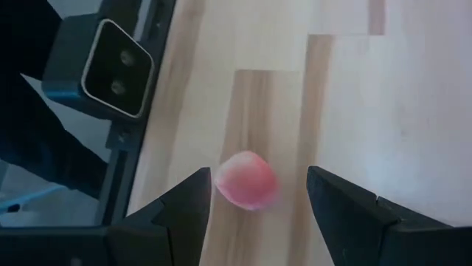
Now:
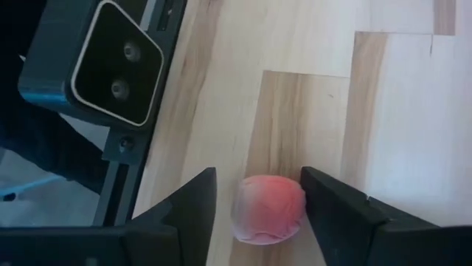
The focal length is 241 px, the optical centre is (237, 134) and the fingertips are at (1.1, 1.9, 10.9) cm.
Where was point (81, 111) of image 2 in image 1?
[89, 104]
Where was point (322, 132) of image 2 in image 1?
[283, 121]
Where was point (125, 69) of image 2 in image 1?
[122, 72]
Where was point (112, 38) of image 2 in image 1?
[111, 49]
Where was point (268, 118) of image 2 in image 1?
[239, 110]
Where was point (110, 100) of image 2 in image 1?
[111, 96]
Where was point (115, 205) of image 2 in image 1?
[114, 196]
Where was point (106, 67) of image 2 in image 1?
[107, 70]
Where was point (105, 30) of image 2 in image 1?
[106, 42]
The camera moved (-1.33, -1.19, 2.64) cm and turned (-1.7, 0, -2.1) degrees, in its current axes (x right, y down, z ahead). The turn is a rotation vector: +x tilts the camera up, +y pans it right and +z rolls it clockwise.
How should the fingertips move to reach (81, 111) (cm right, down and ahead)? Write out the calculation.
In image 1: (89, 104)
Lens distortion: small
Without the rotation = (89, 104) rotated by (1.7, 0, 2.1) degrees = (90, 91)
Shift in y = 91 - 111 = -20 px
Pixels from centre = 91 - 134 = -43 px
Depth = (focal length · move down - pixels from centre · move ahead) / shift = (241 · (-1.19) - (-43) · 2.64) / (-20) = (-286.79 - (-113.52)) / (-20) = -173.27 / (-20) = 8.7 cm
Right of the camera = (x - centre x) · depth / focal length = (81 - 237) · 8.7 / 241 = -5.6 cm
Down from the camera = (y - centre y) · depth / focal length = (111 - 134) · 8.7 / 241 = -0.8 cm
Offset = (right, down, depth) - fingertips = (-5.6, -0.8, 8.7) - (1.1, 1.9, 10.9) = (-6.7, -2.7, -2.2) cm
Between the fingers? no
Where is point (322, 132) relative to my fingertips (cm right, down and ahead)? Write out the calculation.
In image 1: (283, 121)
Lens distortion: small
Without the rotation = (283, 121) rotated by (1.7, 0, 2.1) degrees = (284, 116)
Shift in x = 284 - 322 = -38 px
Pixels from centre = 284 - 237 = 47 px
Depth = (focal length · move right - pixels from centre · move ahead) / shift = (241 · (-1.33) - 47 · 2.64) / (-38) = (-320.53 - 124.08) / (-38) = -444.61 / (-38) = 11.7 cm
Right of the camera = (x - centre x) · depth / focal length = (322 - 237) · 11.7 / 241 = 4.1 cm
Down from the camera = (y - centre y) · depth / focal length = (132 - 134) · 11.7 / 241 = -0.1 cm
Offset = (right, down, depth) - fingertips = (4.1, -0.1, 11.7) - (1.1, 1.9, 10.9) = (3.0, -2.0, 0.8) cm
Between the fingers? maybe
